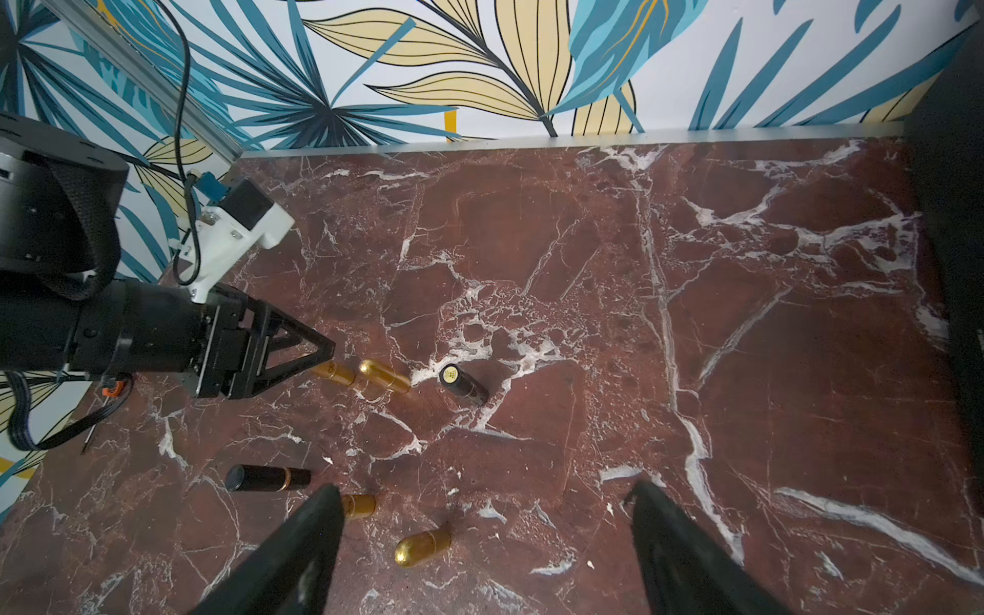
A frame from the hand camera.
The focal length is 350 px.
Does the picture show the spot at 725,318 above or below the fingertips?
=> above
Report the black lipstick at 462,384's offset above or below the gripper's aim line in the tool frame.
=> 3.7 inches down
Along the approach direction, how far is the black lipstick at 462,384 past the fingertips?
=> 6.4 inches
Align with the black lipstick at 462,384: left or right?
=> left
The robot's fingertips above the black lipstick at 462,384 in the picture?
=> no
